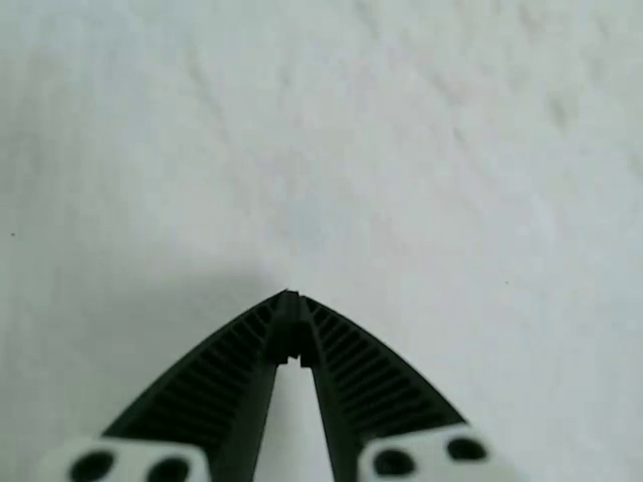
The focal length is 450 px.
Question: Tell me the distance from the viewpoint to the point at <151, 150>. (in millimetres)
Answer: I'd say 146 mm.

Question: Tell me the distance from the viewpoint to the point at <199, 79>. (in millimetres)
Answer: I'd say 149 mm.

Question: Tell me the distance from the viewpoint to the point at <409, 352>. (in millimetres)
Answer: I'd say 135 mm.

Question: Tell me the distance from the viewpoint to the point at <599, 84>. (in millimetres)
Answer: I'd say 144 mm.

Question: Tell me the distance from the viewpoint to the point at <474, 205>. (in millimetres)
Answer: I'd say 140 mm.

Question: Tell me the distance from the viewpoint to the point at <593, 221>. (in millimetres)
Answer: I'd say 139 mm.

